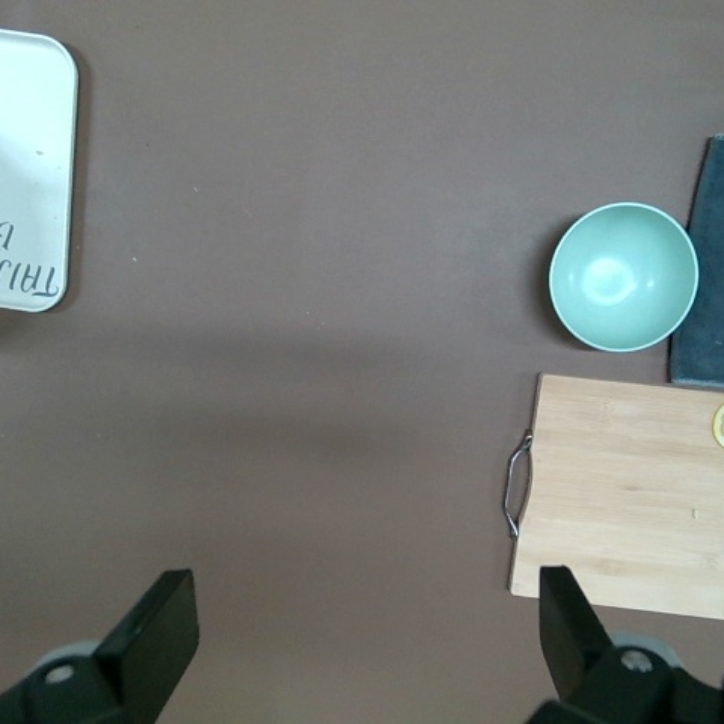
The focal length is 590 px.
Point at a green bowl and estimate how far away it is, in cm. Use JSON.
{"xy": [623, 275], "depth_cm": 56.6}
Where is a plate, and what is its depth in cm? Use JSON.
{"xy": [0, 89], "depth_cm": 57.1}
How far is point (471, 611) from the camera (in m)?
0.627
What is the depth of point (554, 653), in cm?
13.3
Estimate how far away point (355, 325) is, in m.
0.590
